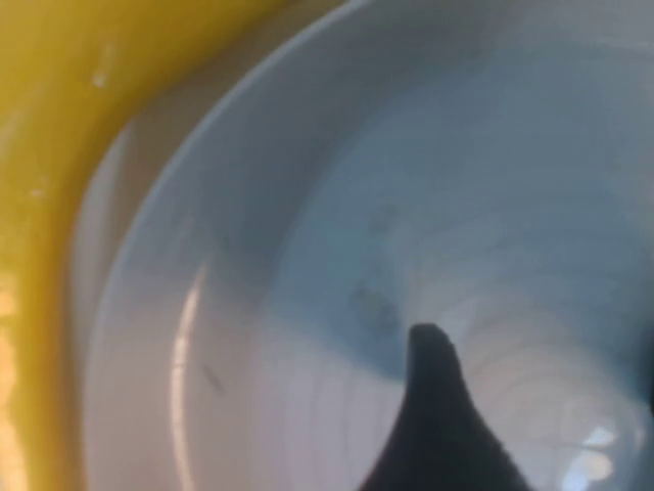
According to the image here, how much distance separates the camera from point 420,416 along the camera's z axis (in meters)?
0.082

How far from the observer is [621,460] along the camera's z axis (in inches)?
5.23

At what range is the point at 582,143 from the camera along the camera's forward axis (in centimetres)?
12.3

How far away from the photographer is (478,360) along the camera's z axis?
133 mm

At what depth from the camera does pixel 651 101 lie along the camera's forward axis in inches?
4.69

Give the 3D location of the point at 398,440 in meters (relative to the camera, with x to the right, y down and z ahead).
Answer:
(0.009, 0.023, 0.077)

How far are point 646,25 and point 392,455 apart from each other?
0.094 metres

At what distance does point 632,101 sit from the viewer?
4.71 inches

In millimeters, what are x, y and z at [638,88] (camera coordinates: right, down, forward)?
(59, -32, 119)

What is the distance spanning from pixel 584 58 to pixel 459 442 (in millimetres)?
81

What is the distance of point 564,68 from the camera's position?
0.391 ft

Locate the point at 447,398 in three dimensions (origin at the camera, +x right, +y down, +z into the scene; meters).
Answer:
(0.017, 0.020, 0.087)

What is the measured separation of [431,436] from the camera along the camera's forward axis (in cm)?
7.7

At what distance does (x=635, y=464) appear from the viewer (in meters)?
0.133
